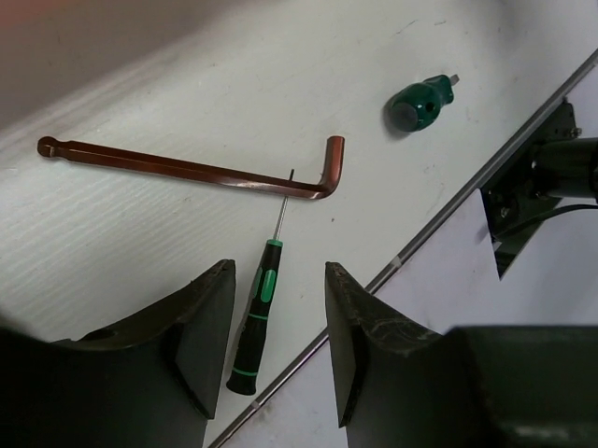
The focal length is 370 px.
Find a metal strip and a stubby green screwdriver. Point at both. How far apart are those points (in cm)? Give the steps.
Metal strip: at (439, 225), depth ~ 34.0 cm
Stubby green screwdriver: at (422, 102), depth ~ 26.5 cm
Offset across the image ~ 9.9 cm
Depth offset = 34.0 - 26.5 = 7.5 cm
Total distance = sqrt(offset across the image**2 + depth offset**2) = sqrt(9.9**2 + 7.5**2) = 12.4 cm
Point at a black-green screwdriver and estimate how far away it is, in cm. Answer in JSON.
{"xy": [254, 313], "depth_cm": 23.2}
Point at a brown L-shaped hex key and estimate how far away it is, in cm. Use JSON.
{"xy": [188, 170], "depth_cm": 20.2}
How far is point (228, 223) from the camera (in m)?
0.228
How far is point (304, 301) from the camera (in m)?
0.267
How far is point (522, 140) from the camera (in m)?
0.397
